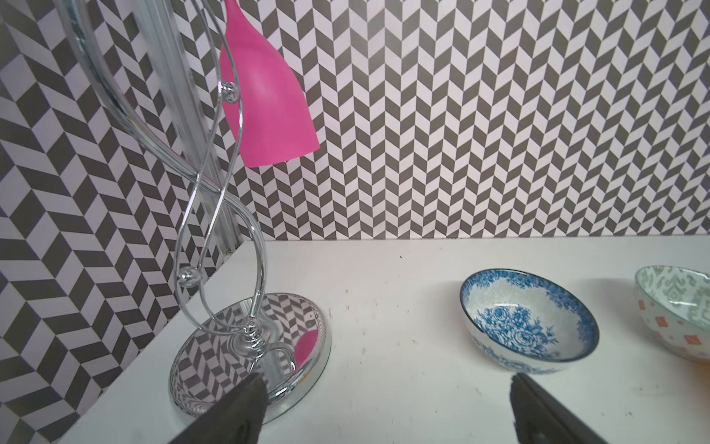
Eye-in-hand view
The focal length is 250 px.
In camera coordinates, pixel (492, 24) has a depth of 365 mm.
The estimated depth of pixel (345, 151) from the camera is 439 mm.
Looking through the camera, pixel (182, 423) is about 214 mm away.
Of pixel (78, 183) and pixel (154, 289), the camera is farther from pixel (154, 289).
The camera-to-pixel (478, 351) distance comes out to 263 mm.
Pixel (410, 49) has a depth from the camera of 378 mm.
